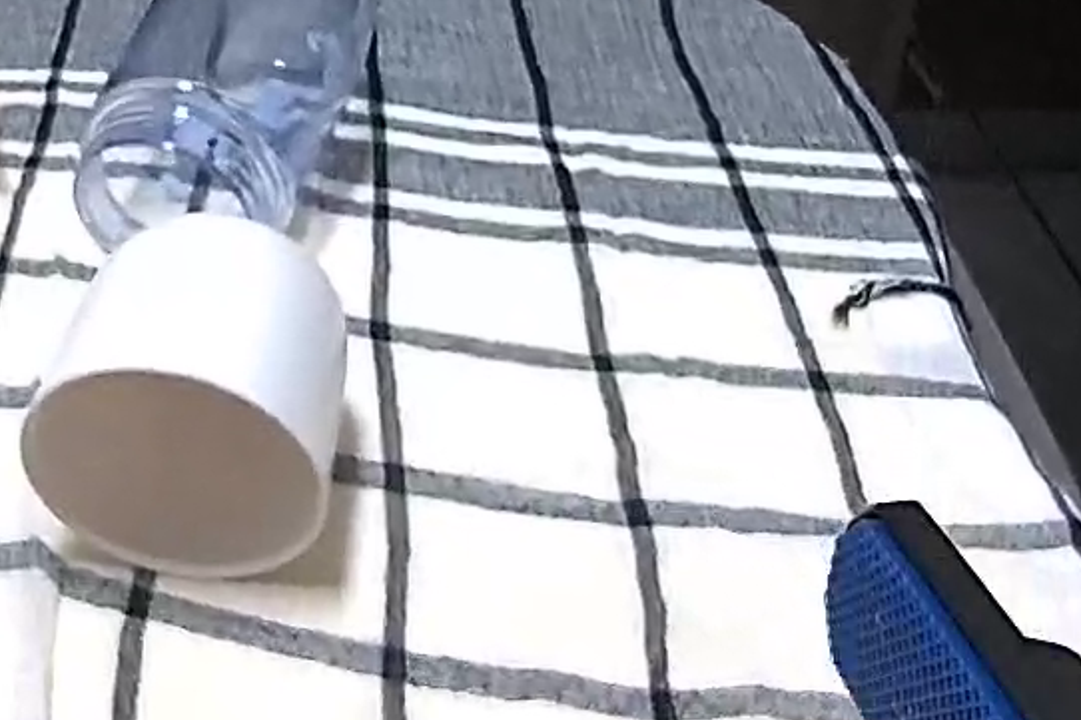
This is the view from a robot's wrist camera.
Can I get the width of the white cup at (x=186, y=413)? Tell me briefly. The white cup at (x=186, y=413) measures 6.1 centimetres across.
